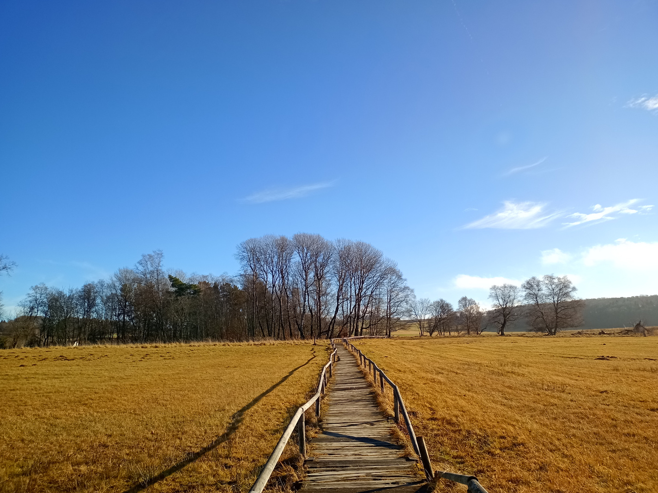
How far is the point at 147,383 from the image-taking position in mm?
20338

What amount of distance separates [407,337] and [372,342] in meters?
27.4

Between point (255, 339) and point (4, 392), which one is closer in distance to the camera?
point (4, 392)

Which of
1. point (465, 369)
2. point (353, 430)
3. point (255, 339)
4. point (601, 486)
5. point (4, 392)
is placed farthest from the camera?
point (255, 339)

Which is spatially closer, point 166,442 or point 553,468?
point 553,468

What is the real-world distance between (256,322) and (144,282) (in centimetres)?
2283

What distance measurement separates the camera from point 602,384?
61.4 ft

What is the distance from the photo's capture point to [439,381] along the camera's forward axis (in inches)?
772

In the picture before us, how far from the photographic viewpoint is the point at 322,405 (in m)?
13.0

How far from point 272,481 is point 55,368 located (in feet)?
89.3

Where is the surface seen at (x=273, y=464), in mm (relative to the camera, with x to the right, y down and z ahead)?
(-796, 3109, 5067)

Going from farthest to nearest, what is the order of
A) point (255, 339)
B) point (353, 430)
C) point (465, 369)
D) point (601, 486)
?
1. point (255, 339)
2. point (465, 369)
3. point (353, 430)
4. point (601, 486)

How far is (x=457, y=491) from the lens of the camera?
5.98 metres

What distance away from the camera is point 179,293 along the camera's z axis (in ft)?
212

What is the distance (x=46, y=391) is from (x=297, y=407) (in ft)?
44.3

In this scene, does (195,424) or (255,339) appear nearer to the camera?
(195,424)

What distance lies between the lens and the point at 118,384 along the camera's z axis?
1968 cm

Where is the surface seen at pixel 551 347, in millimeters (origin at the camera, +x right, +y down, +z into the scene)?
(26820, 12249, 43236)

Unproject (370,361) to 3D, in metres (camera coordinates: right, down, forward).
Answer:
(2.17, 6.06, 18.70)

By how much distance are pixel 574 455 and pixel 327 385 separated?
413 inches

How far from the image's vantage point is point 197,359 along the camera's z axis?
32.0 metres

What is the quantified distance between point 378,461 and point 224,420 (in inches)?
261

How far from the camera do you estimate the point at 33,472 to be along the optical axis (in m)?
8.14
